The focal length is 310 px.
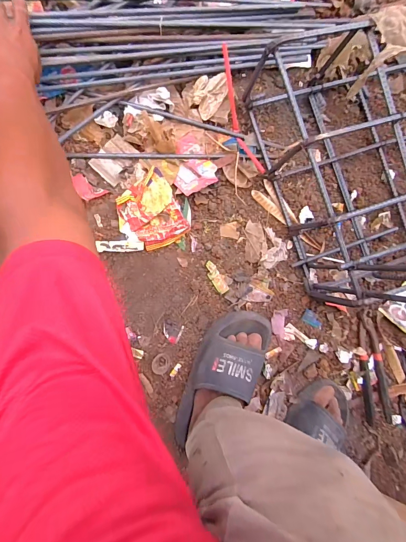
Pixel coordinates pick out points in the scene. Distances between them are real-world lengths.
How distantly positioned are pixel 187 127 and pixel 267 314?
1.241 ft

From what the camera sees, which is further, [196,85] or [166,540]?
[196,85]

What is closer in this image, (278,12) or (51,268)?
(51,268)

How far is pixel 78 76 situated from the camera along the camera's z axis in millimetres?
526

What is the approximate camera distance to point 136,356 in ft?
1.865

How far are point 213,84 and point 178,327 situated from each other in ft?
1.437

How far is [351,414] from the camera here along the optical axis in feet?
2.114

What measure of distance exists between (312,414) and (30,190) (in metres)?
0.576

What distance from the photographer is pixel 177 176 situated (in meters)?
0.551

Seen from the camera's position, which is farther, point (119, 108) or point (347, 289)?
point (347, 289)

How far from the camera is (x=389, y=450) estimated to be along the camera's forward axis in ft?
2.167

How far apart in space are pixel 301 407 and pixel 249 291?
23.7 cm

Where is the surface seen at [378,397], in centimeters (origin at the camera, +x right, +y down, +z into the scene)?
(35.9, 25.7, 64.0)

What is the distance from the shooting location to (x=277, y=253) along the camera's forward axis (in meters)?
0.587

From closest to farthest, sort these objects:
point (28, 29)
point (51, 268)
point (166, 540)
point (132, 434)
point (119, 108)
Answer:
point (166, 540) → point (132, 434) → point (51, 268) → point (28, 29) → point (119, 108)

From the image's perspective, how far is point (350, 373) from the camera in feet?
2.075

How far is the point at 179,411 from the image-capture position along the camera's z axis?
1.906 ft

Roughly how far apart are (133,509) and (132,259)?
0.448 meters

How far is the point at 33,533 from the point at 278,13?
753mm

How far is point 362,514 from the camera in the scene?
172 millimetres

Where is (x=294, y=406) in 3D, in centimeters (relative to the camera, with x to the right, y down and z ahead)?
(17.4, 25.8, 59.7)

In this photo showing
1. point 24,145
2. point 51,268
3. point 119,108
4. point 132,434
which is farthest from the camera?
point 119,108

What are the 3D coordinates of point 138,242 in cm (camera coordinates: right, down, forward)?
(-11.2, -4.9, 54.4)
